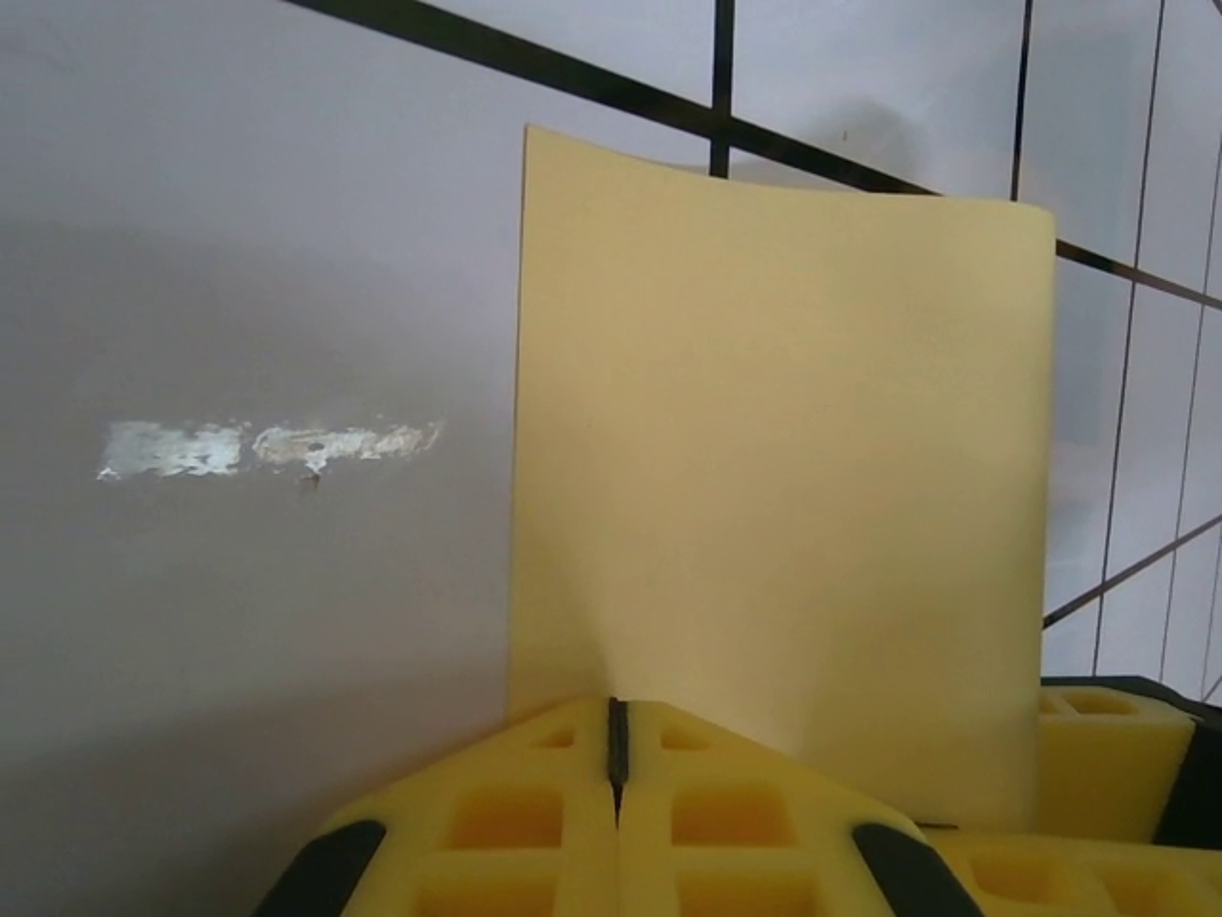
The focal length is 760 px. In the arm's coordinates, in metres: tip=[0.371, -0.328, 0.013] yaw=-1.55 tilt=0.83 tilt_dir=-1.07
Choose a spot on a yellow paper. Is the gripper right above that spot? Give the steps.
Yellow paper: pixel (783, 459)
Going straight down, the gripper lands at: (598, 728)
Gap right in the picture: about 0.032 m
Gap up in the picture: about 0.032 m
Picture right, in the arm's axes = (cos(yaw), sin(yaw)) = (cos(-1.55), sin(-1.55)) = (0.021, -1.000)
Picture up, in the arm's axes = (-sin(yaw), cos(yaw)) = (1.000, 0.021)
Move = gap right * picture right + gap up * picture up = 0.032 * (0.021, -1.000) + 0.032 * (1.000, 0.021) = (0.033, -0.031) m
Goal = tip + move = (0.371, -0.328) + (0.033, -0.031) = (0.404, -0.359) m
Length of the move = sqrt(0.033^2 + (-0.031)^2) = 0.045 m
Lined up (within 0.02 m)? 0.045 >= 0.02, so no
